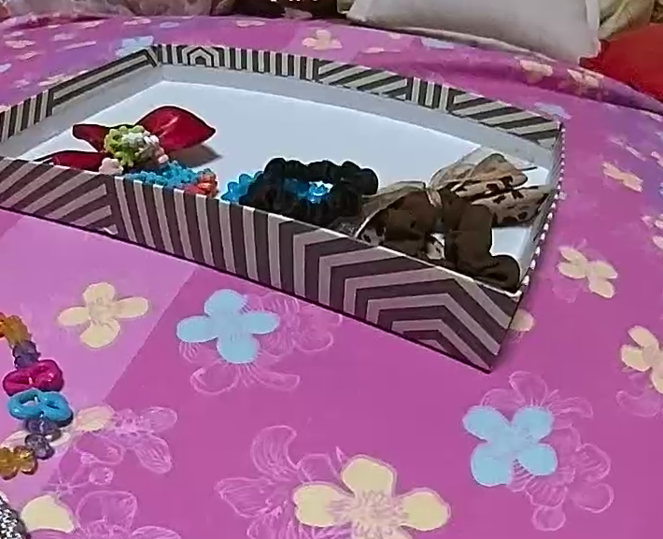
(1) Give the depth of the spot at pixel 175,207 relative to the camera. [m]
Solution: 0.237 meters, roughly.
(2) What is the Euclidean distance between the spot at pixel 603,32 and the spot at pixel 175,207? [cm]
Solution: Around 95.2 centimeters, point to point.
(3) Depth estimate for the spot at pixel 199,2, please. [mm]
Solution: Roughly 871 millimeters from the viewpoint.
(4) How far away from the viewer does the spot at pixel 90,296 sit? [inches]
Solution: About 9.2 inches from the camera.
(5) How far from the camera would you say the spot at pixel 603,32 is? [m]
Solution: Approximately 0.886 meters.
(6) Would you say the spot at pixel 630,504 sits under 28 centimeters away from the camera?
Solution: yes
